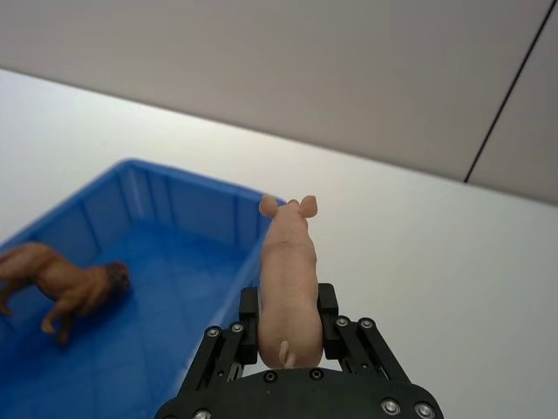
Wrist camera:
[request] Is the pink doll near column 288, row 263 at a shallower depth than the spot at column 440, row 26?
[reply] Yes.
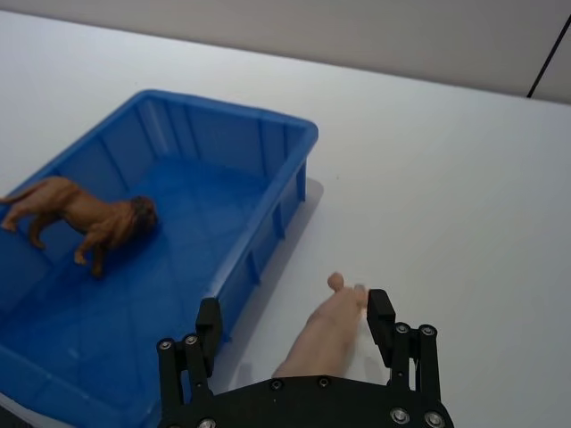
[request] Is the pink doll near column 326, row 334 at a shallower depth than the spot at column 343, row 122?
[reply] Yes.
